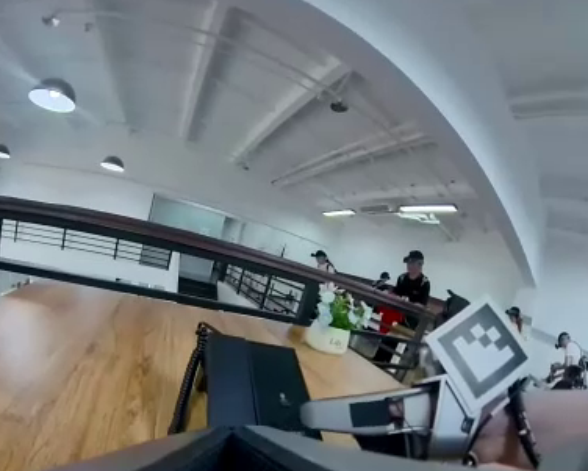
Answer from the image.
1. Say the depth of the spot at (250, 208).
It's 5.53 m away.
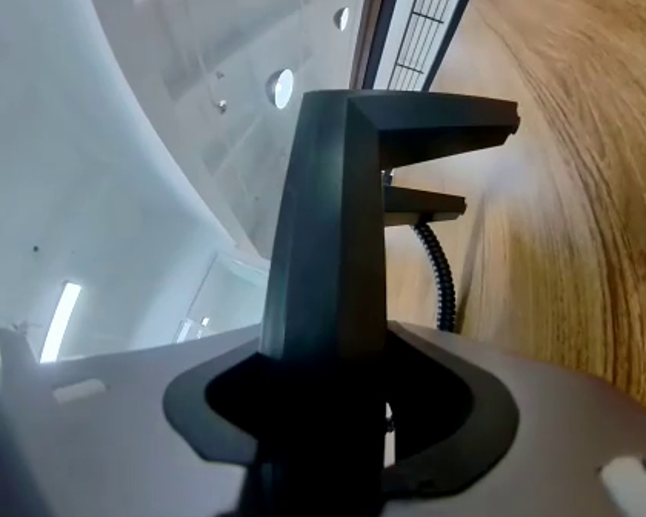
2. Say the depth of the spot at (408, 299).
It's 0.31 m away.
